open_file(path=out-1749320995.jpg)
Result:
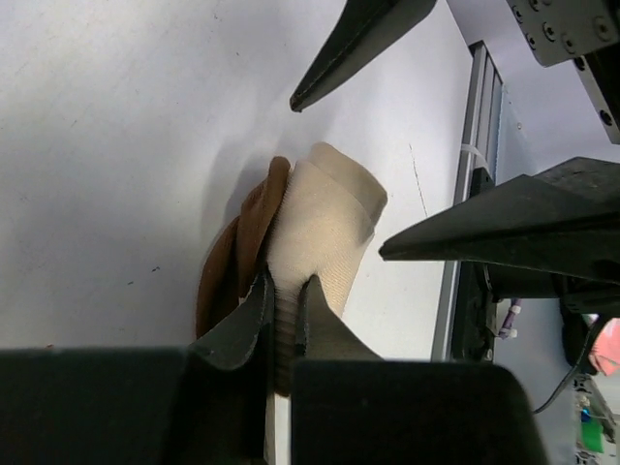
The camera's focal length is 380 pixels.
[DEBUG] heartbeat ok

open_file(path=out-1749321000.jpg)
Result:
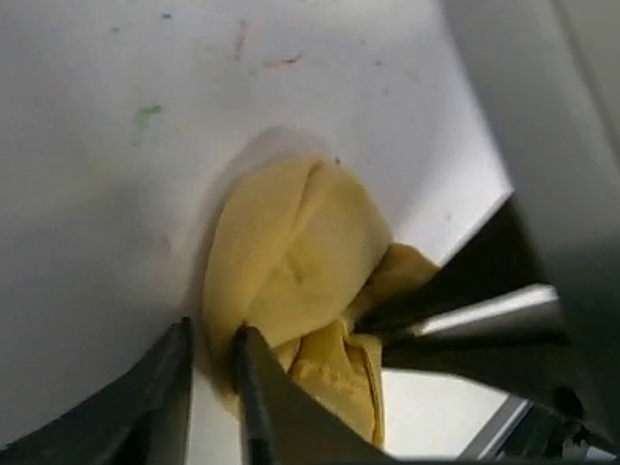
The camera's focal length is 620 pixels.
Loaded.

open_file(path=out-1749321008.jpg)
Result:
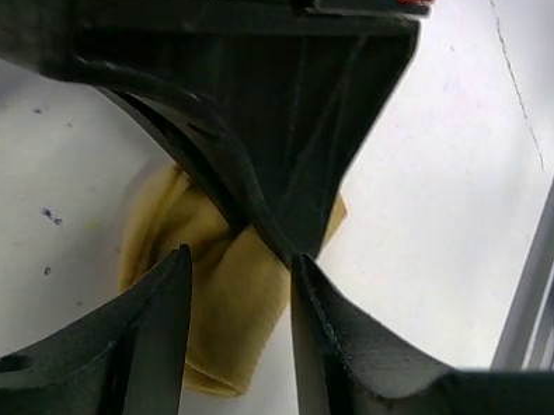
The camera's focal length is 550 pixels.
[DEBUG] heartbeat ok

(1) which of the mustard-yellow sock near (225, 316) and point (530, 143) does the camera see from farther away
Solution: Point (530, 143).
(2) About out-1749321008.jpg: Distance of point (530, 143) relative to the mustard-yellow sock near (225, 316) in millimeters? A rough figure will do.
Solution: Approximately 214 millimeters.
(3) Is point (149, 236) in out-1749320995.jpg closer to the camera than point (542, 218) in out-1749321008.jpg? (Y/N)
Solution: Y.
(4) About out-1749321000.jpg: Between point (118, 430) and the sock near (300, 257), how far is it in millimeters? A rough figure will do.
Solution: Approximately 84 millimeters.
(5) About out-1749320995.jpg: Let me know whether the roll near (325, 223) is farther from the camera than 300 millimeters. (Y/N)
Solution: N.
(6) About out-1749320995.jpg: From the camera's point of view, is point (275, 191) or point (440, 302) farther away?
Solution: Point (440, 302).
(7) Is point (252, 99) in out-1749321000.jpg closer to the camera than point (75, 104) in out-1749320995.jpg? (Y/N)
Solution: N.
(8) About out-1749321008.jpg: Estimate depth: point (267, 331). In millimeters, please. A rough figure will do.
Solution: Approximately 169 millimeters.
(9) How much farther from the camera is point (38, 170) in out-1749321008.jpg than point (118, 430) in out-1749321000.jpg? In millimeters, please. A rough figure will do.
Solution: 82 millimeters.
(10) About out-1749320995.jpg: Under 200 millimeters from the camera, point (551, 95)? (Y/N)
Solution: N.
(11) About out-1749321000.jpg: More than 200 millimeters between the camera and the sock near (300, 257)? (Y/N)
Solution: N.
